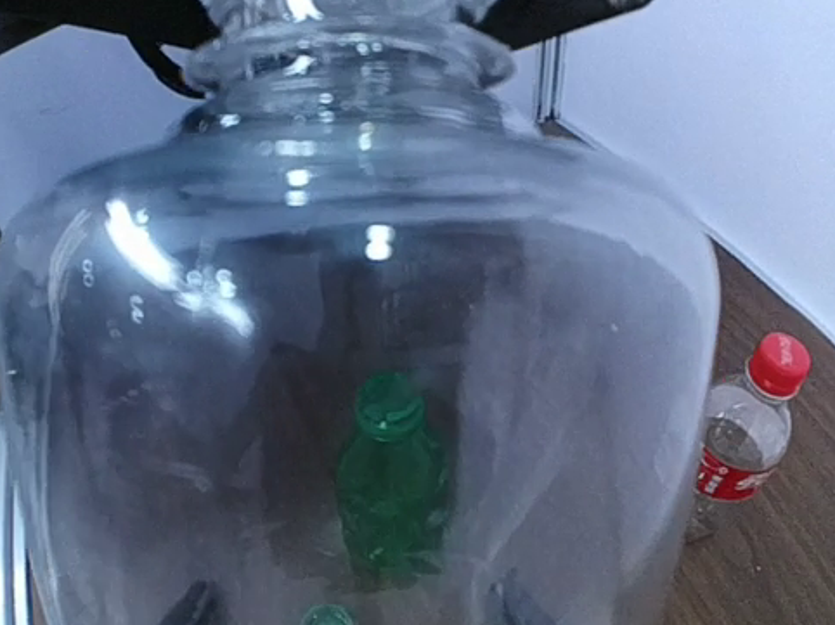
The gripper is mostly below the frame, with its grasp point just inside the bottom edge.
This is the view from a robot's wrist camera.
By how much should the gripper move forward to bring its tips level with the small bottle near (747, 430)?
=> 14.1 cm
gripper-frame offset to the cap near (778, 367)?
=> right by 20.6 cm; down by 3.6 cm; forward by 13.4 cm
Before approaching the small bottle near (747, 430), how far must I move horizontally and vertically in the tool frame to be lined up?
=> right by 20.7 cm; down by 7.8 cm
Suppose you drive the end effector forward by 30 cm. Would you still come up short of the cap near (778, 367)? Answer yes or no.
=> no
